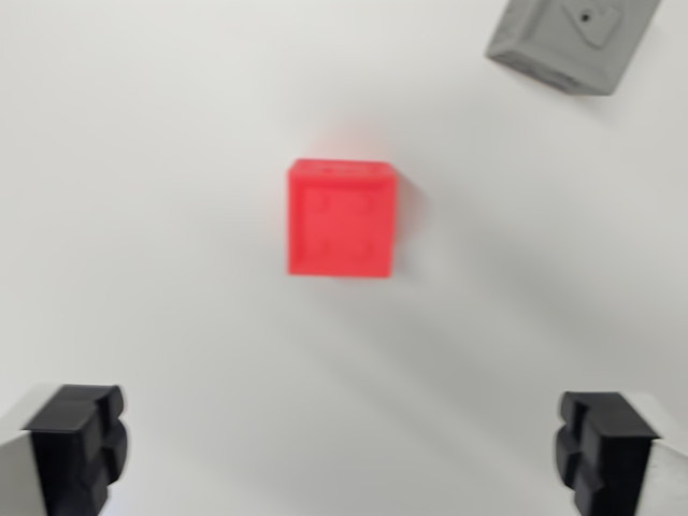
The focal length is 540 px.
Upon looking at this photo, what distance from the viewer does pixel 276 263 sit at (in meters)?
0.332

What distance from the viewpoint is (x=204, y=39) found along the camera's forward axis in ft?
0.972

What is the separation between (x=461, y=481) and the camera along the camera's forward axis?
0.376 metres

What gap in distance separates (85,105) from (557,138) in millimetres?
266

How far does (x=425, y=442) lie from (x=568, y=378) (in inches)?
4.03

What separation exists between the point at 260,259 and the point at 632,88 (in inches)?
9.16

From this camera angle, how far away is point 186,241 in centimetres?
32.8

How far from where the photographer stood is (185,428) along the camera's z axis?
1.193ft

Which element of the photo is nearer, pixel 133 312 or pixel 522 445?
pixel 133 312

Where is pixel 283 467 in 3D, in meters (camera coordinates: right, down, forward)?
(-0.047, 0.141, 0.373)

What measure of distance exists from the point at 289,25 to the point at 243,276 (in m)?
0.146

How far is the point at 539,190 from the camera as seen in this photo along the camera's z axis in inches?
12.58

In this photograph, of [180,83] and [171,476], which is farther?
[171,476]

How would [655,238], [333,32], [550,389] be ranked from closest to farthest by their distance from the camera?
[333,32]
[655,238]
[550,389]

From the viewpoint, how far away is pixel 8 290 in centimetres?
33.6

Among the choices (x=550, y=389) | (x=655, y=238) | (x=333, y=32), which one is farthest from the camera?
(x=550, y=389)

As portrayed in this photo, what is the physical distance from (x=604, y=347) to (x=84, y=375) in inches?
13.10

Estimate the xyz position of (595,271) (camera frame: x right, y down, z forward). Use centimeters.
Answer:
(14.8, 0.7, 33.3)

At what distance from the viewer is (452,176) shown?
317mm

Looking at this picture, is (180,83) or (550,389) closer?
(180,83)

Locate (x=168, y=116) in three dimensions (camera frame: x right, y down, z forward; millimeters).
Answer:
(-103, -81, 308)

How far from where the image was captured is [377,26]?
0.965 ft

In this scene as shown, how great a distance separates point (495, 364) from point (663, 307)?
0.109 metres
